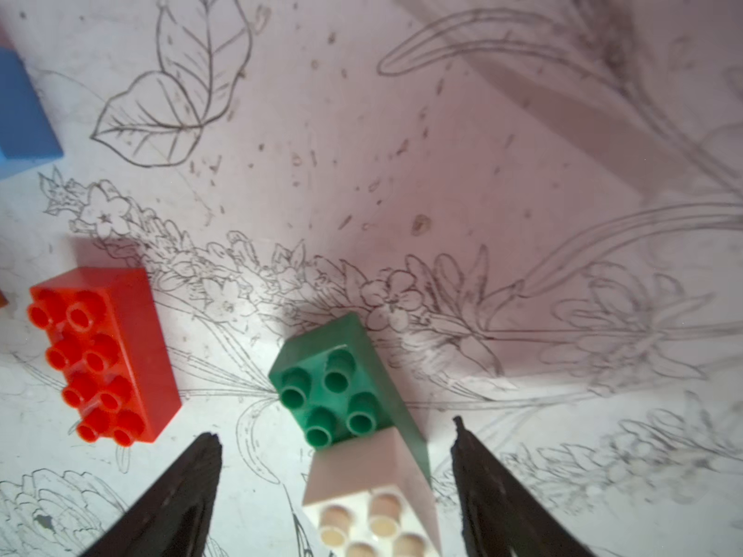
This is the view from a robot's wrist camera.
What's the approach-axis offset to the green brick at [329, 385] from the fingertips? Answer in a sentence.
The forward distance from the fingertips along the tool axis to the green brick at [329, 385] is 0.009 metres.

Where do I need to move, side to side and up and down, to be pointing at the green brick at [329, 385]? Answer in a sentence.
The sideways and vertical offset from the gripper's axis to the green brick at [329, 385] is 0.002 metres left and 0.016 metres up.

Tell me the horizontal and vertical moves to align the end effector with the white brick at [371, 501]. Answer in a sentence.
Aligning the claw with the white brick at [371, 501] in the gripper frame takes 0.010 metres right and 0.005 metres down.

